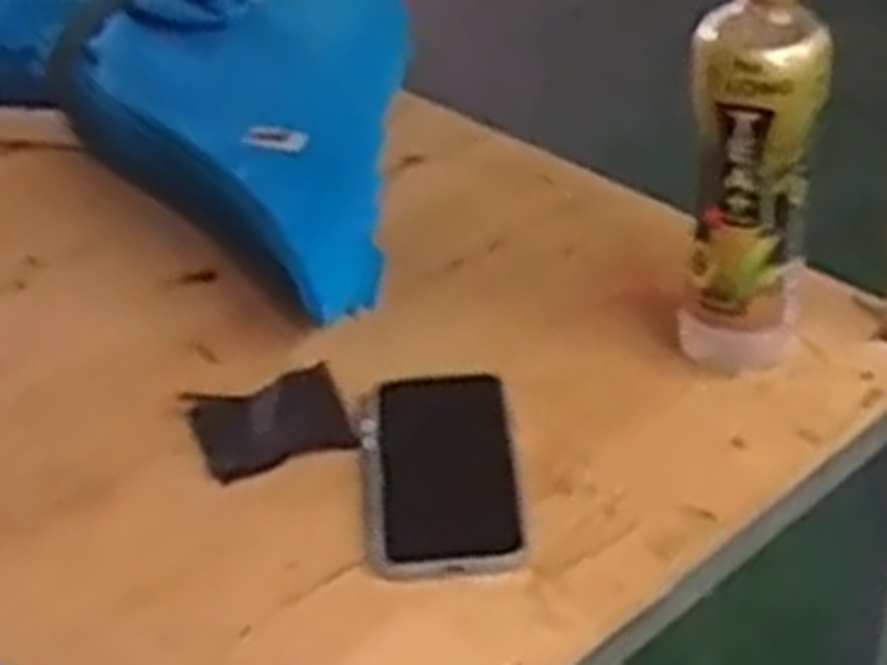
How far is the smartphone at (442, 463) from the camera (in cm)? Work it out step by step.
Opposite edges: (444, 375), (444, 573)
Physical size across the line of sight ≈ 9.8 cm
Apparent size = 573 - 375 = 198 px
Focal length ≈ 1570 px
Distance from the camera = focal length · physical size / apparent size = 1570 · 9.8 / 198 = 77.7 cm
